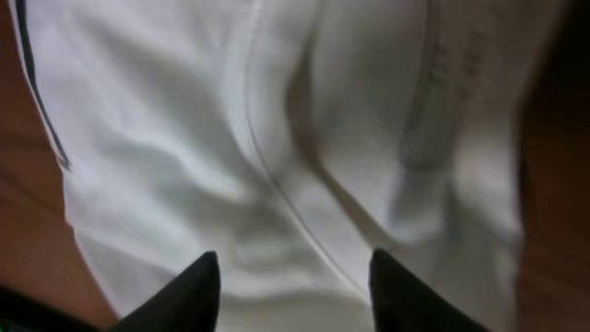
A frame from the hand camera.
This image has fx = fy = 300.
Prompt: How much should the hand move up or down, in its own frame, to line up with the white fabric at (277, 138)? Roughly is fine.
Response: up 2cm

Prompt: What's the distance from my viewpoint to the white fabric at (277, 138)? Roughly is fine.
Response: 15cm

